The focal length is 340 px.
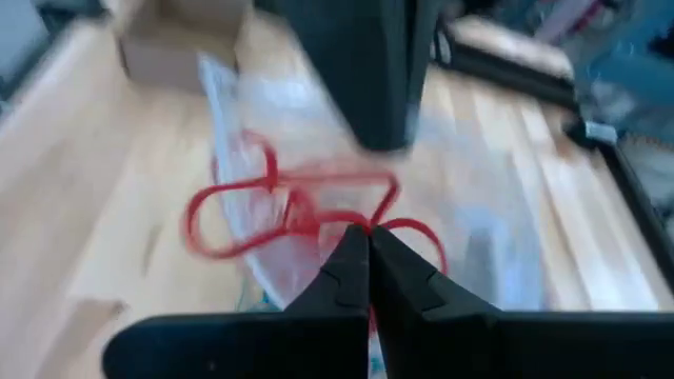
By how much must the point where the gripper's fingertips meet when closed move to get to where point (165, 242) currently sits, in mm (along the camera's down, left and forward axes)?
(24, 143, 156)

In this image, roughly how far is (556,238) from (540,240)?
0.091 ft

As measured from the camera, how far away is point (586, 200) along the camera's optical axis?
0.465 metres

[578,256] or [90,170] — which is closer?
[90,170]

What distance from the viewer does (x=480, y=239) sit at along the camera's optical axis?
1.186 feet

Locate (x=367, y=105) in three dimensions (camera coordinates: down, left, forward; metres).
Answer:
(-0.023, -0.009, 0.097)

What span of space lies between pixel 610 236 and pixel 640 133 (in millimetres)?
1506

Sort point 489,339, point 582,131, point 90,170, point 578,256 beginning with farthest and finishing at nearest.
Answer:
1. point 582,131
2. point 578,256
3. point 90,170
4. point 489,339

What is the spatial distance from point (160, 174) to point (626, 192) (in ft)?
1.989

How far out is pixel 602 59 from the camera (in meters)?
1.075

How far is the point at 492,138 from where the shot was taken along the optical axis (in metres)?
0.471

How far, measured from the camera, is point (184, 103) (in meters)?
0.338

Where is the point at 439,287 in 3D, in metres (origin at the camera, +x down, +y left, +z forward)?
(0.020, -0.020, 0.068)

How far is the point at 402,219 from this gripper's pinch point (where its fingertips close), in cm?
24.1

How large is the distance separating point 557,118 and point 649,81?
2.993 feet

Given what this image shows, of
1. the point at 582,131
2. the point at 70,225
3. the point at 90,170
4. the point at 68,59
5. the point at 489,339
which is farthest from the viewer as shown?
the point at 582,131

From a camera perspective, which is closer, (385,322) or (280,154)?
(385,322)

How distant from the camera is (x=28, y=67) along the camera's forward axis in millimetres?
305

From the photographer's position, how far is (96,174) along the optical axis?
0.902 ft

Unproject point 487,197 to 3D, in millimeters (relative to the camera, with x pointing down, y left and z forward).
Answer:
(10, -178, 405)

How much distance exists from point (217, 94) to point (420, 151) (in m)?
0.236

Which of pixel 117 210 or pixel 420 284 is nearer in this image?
pixel 420 284

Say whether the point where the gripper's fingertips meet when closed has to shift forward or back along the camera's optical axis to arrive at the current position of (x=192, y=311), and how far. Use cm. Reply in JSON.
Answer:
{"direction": "forward", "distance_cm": 13.7}

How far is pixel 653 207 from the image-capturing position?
18.46 inches

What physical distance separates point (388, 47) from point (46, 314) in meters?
0.266

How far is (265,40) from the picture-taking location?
0.427m

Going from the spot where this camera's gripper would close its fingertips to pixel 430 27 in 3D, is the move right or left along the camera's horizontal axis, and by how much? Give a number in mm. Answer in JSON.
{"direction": "right", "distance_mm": 18}
